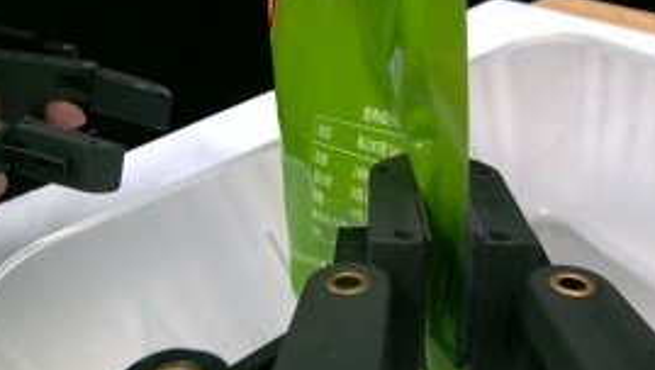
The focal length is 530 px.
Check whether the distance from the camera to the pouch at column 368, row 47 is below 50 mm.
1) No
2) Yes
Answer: 1) No
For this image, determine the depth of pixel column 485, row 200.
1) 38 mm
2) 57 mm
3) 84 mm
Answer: 3) 84 mm
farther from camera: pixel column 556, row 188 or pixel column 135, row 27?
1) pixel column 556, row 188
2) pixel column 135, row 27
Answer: 2) pixel column 135, row 27
